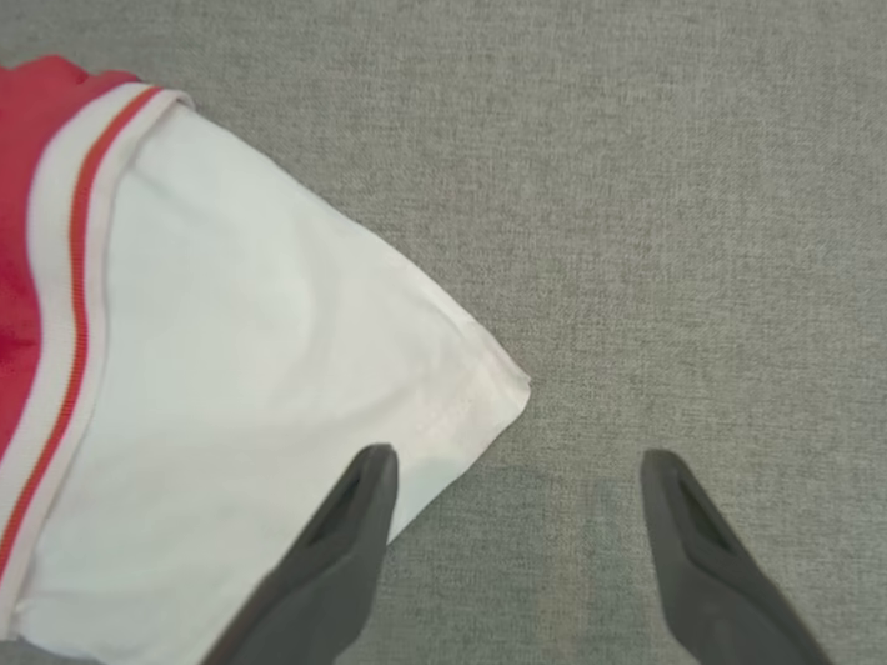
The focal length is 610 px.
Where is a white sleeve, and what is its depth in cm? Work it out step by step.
Position in the image: (299, 354)
Endpoints: (62, 654), (365, 230)
Apparent size = √((365 − 62)² + (654 − 230)²) = 521 px
Physical size ≈ 12.9 cm
Distance from the camera = focal length × physical size ÷ apparent size = 610 × 12.9 ÷ 521 = 15.1 cm
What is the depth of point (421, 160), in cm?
16.8
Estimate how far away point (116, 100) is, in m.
0.149
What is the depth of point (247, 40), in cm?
17.2
